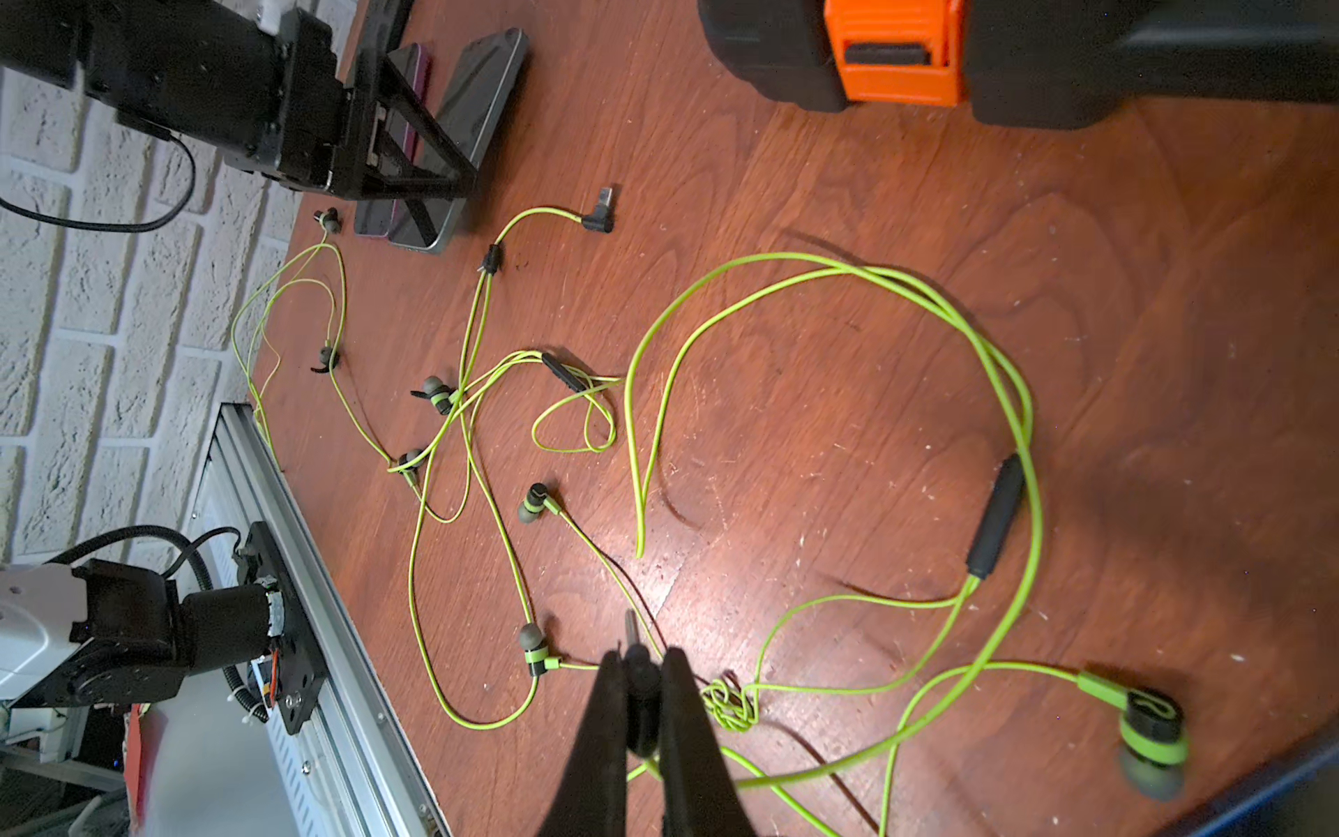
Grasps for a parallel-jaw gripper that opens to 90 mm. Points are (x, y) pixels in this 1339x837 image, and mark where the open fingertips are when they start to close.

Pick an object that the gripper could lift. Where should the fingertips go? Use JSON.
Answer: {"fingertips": [[957, 454], [1093, 476]]}

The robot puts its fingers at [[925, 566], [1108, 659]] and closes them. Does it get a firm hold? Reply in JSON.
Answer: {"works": true}

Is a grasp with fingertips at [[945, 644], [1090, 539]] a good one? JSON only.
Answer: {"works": false, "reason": "slips"}

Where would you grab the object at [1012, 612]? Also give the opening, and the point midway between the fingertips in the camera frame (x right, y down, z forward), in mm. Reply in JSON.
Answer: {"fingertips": [[961, 580], [1064, 630]], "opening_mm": 25, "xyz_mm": [107, 53, 138]}

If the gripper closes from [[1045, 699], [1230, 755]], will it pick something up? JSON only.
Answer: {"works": true}

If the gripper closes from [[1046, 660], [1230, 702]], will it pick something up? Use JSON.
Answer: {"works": false, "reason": "slips"}

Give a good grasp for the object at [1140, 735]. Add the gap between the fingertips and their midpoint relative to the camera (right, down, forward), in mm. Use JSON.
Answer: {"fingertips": [[1034, 711], [1251, 757]], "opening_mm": 40, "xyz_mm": [128, 79, 124]}

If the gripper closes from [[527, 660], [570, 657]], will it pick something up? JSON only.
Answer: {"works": true}

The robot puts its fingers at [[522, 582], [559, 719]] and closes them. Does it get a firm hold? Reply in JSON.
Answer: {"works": true}

